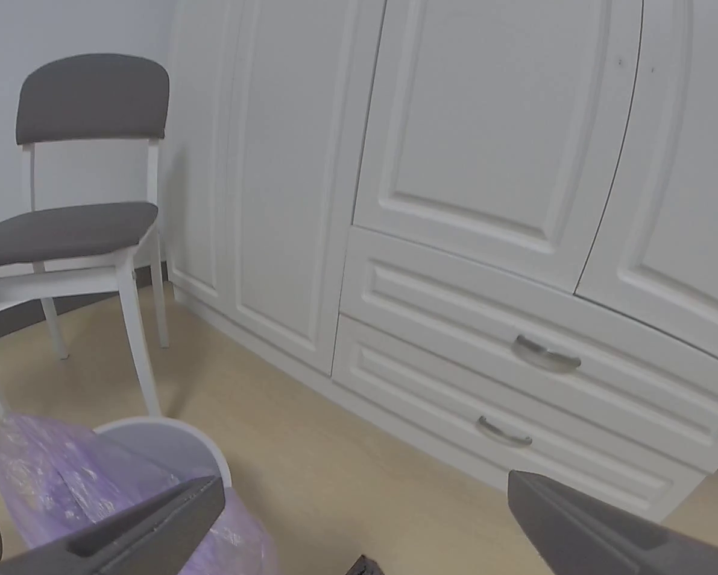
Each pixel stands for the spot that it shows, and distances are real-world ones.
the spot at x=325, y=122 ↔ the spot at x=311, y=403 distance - 24.9 inches
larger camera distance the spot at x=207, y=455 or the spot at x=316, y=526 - The spot at x=316, y=526
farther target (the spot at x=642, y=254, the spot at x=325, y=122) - The spot at x=325, y=122
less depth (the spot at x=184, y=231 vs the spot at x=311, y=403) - The spot at x=311, y=403
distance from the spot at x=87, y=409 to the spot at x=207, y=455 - 21.0 inches
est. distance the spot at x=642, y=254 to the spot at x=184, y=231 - 44.6 inches
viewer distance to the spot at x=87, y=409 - 22.2 inches
